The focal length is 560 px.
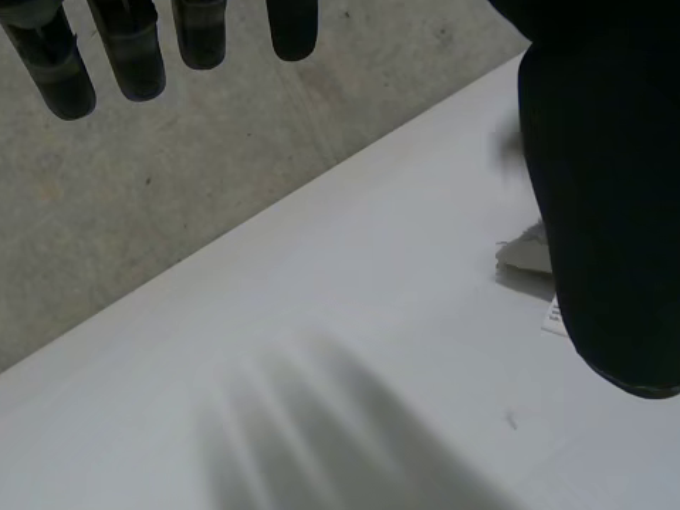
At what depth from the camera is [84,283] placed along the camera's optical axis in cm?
63.7

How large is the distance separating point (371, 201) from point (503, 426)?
336 mm

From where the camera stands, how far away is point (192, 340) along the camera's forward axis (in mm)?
450

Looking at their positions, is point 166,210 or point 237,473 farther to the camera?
point 166,210

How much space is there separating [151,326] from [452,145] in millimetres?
348

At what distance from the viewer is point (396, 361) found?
11.98 inches

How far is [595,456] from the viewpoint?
20.4cm

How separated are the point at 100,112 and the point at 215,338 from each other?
1.077 feet

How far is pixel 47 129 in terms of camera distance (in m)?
0.590

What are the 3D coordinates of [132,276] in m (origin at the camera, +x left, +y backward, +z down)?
(0.248, -0.656, 0.026)

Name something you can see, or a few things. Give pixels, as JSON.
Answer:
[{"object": "towel", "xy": [525, 255]}]

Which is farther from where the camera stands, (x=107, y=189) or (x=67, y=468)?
(x=107, y=189)

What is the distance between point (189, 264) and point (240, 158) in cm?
14.4

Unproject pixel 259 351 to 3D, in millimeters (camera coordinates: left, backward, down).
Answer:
(56, -384, 67)

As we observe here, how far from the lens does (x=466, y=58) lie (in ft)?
2.508

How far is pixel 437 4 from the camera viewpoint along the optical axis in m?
0.733

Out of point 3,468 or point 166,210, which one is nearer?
point 3,468

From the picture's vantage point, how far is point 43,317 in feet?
2.062
